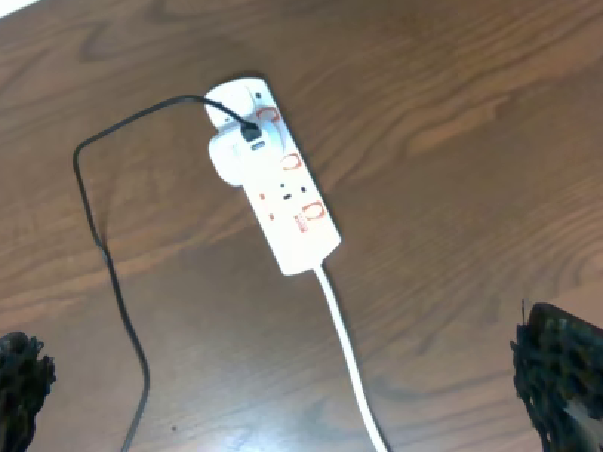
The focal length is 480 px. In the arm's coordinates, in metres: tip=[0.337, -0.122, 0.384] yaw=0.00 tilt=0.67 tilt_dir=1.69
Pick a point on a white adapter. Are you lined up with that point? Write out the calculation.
White adapter: pixel (260, 163)
Going straight down, the gripper lands at: (302, 309)
Offset right in the picture ≈ -0.036 m
Offset up in the picture ≈ 0.134 m
Picture right, in the arm's axes = (cos(yaw), sin(yaw)) = (cos(0.00), sin(0.00)) = (1.000, 0.000)
Picture up, in the arm's axes = (-sin(yaw), cos(yaw)) = (0.000, 1.000)
Move = offset right × picture right + offset up × picture up = -0.036 × (1.000, 0.000) + 0.134 × (0.000, 1.000) = (-0.036, 0.134) m
Target = tip + move = (0.337, -0.122) + (-0.036, 0.134) = (0.301, 0.012) m
Length of the move = √((-0.036)² + 0.134²) = 0.139 m
Lined up (within 0.02 m)? 0.139 ≥ 0.02, so no
